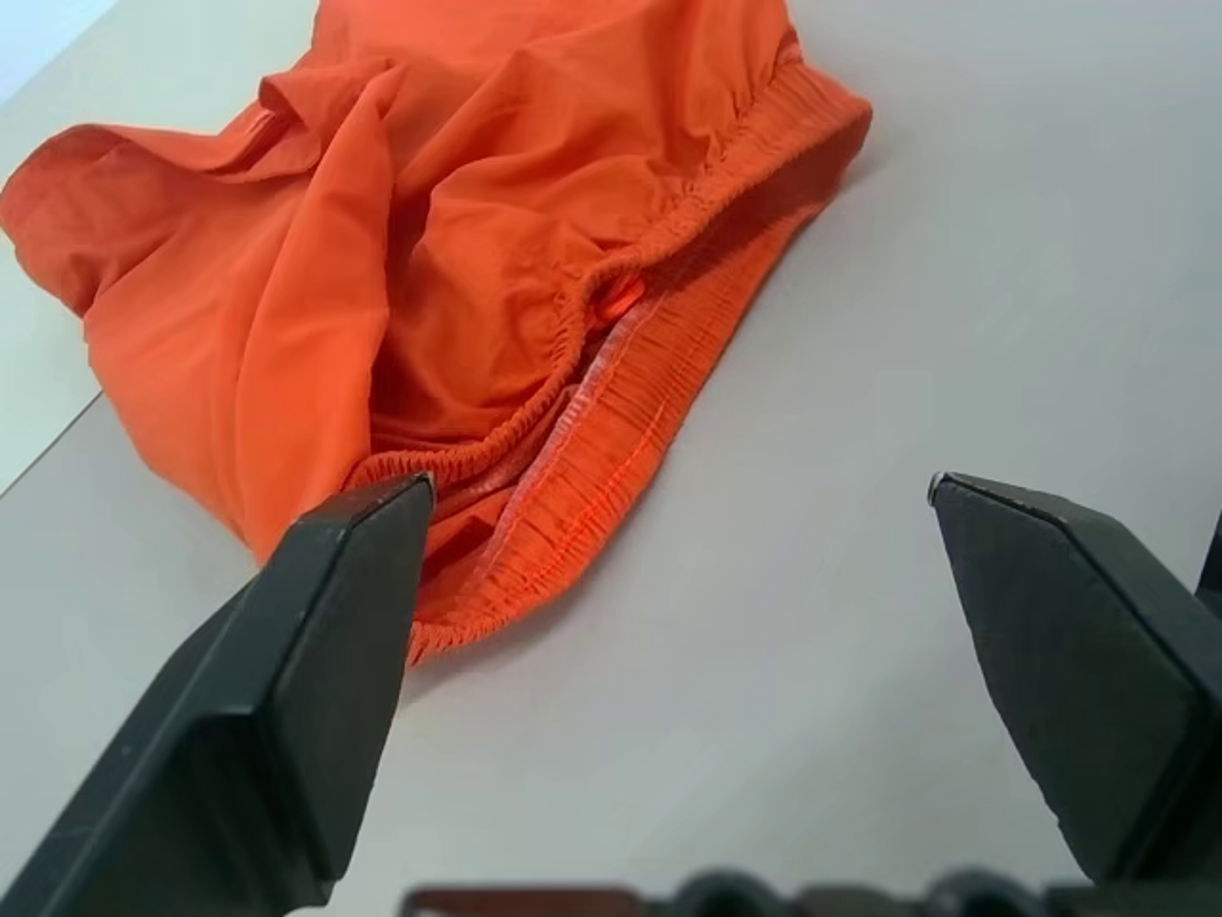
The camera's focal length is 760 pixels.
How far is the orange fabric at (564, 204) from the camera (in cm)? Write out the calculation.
Physical size ≈ 24.6 cm
Edge pixels: (149, 463), (799, 58)
Size in the image = √((799 − 149)² + (463 − 58)²) = 766 px
Depth = focal length × physical size / size in the image = 760 × 24.6 / 766 = 24.4 cm
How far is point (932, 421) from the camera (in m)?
0.190
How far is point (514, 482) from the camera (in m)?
0.212
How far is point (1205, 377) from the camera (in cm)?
17.2
